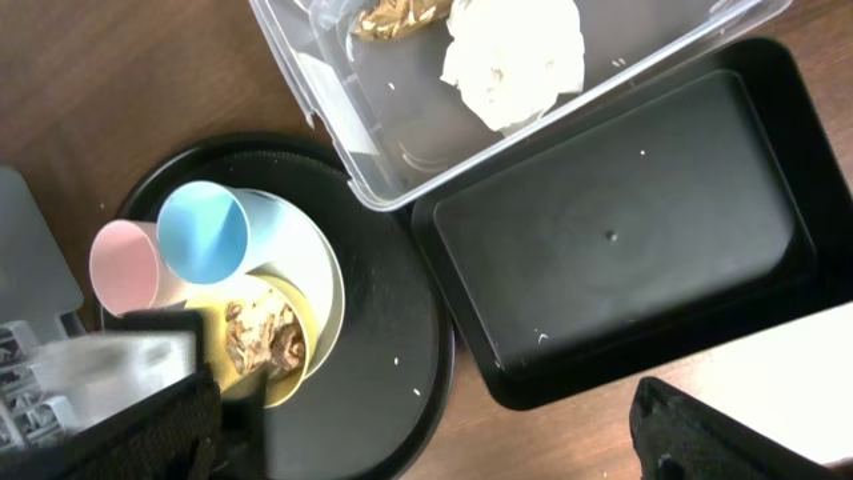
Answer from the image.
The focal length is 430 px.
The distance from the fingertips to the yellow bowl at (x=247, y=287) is 352 mm.
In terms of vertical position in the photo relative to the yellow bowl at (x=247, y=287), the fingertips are further down.
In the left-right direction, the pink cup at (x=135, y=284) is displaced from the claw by 228 mm to the left.
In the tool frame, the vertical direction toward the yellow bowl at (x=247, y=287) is down.
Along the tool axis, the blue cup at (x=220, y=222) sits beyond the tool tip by 243 mm.
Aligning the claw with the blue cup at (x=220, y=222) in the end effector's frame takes 162 mm to the left and 58 mm down.
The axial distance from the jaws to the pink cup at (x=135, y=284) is 220 mm.
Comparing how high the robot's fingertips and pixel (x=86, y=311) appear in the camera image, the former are lower.
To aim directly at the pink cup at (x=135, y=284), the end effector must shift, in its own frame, down.
